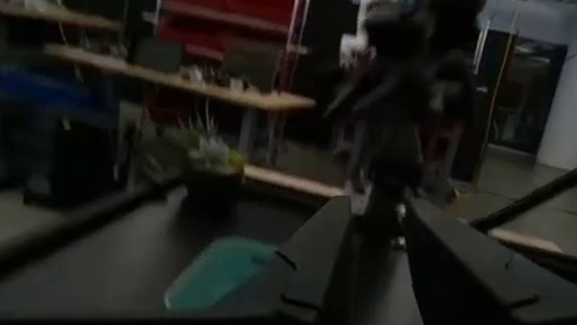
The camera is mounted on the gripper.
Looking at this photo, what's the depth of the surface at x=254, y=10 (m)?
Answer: 3.617
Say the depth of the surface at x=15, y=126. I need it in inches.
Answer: 106.1
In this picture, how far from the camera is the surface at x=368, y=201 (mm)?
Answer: 788
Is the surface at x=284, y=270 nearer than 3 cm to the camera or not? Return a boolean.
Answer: false
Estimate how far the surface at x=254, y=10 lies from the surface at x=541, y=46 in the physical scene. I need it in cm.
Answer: 273.2
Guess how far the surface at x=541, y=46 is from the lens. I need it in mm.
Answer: 3981
